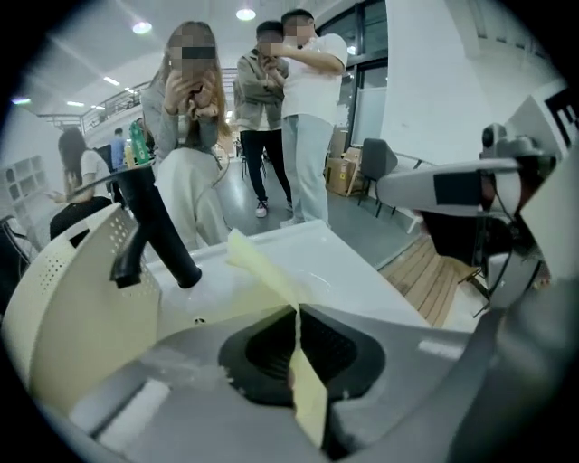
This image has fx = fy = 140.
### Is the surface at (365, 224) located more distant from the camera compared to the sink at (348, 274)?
Yes.

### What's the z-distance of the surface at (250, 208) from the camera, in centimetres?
144.0 centimetres.

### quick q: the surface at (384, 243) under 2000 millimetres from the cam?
Yes.

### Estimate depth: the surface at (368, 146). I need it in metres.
1.106 metres.

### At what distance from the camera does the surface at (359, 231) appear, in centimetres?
123.8 centimetres.

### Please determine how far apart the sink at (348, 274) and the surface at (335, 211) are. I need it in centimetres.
141.3 centimetres.

